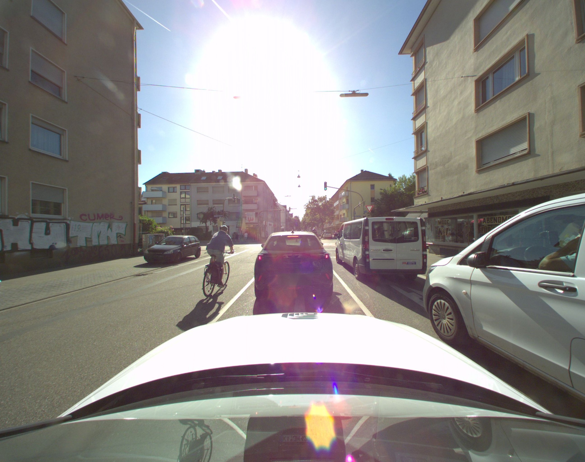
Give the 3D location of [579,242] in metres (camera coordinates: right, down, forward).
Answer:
(2.15, 0.09, 1.66)

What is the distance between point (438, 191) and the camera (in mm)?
12846

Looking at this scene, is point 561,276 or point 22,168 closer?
point 561,276

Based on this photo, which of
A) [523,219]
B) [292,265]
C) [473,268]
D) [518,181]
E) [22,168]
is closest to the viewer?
[523,219]

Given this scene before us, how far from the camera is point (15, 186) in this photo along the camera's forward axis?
27.7 feet

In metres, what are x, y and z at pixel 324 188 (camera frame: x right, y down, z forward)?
(2.85, -4.18, 22.27)

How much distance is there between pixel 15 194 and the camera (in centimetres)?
844

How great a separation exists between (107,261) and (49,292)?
6.97 m

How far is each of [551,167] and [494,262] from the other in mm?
7902

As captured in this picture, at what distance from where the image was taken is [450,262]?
3.03m

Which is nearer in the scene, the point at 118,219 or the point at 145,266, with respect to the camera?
the point at 145,266

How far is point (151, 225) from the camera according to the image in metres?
18.0

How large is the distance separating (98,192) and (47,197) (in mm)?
2412

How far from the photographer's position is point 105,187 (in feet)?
40.8

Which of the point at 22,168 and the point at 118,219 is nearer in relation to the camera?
the point at 22,168

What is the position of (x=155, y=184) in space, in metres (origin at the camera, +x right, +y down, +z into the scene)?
(-30.84, -9.66, 47.71)

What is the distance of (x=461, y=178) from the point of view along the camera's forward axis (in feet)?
36.3

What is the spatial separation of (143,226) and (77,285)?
11.8m

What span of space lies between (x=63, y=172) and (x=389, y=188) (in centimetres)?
4811

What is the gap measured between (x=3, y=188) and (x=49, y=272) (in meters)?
3.46

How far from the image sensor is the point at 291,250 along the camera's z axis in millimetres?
4667

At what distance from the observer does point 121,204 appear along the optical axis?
13.5m

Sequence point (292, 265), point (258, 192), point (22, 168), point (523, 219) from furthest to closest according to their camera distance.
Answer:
point (258, 192) → point (22, 168) → point (292, 265) → point (523, 219)
